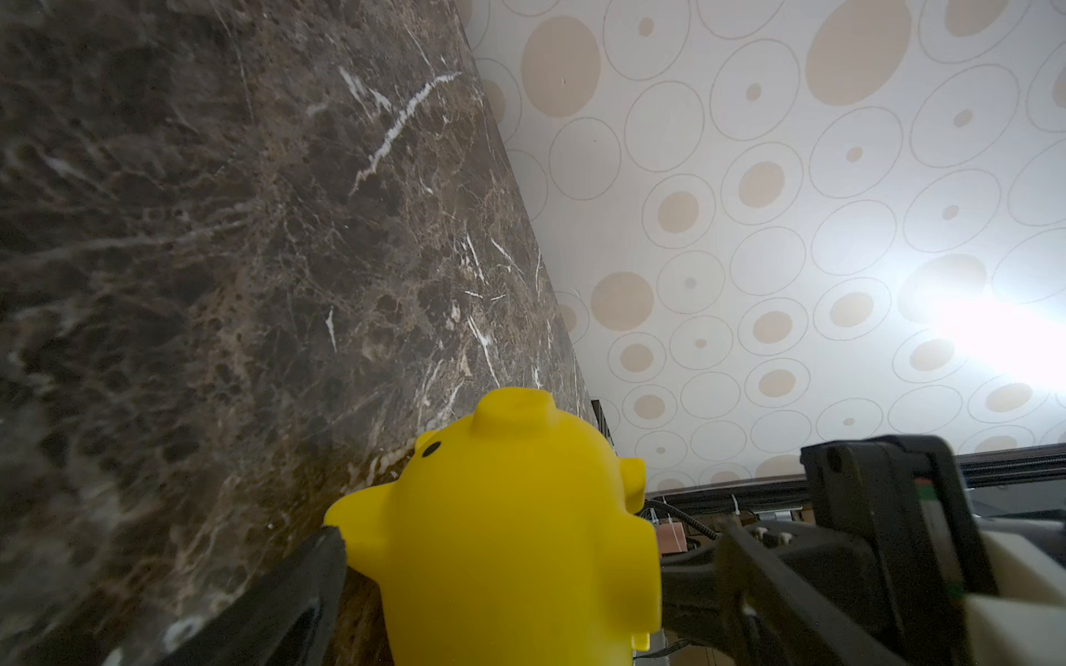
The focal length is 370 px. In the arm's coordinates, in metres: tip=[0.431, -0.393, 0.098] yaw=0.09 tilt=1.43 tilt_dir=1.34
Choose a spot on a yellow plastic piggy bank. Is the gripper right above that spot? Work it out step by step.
Yellow plastic piggy bank: at (505, 546)
Spot straight below the gripper: (451, 554)
Error right in the image ≈ 0.005 m
Error up in the image ≈ 0.002 m
Image right, in the arm's axes = (cos(yaw), sin(yaw)) = (cos(0.09), sin(0.09)) = (0.996, 0.090)
Image up, in the arm's axes = (-sin(yaw), cos(yaw)) = (-0.090, 0.996)
Move = error right × image right + error up × image up = 0.005 × (0.996, 0.090) + 0.002 × (-0.090, 0.996) = (0.005, 0.002) m
Goal = tip + move = (0.431, -0.393) + (0.005, 0.002) = (0.436, -0.391) m
Length of the move = √(0.005² + 0.002²) = 0.005 m
Lined up (within 0.02 m)? 0.005 < 0.02, so yes
